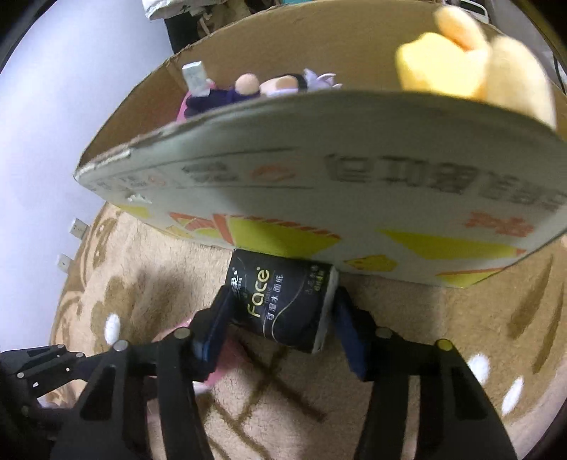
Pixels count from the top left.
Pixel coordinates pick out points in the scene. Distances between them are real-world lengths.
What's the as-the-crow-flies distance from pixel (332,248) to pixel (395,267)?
About 1.2 in.

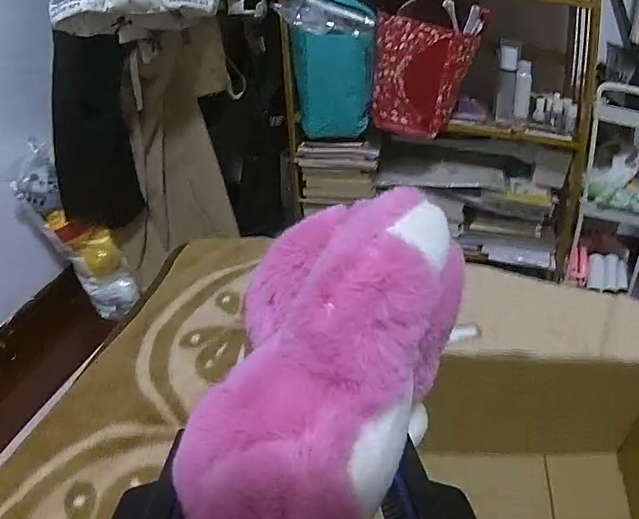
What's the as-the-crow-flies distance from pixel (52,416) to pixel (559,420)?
About 17.8 in.

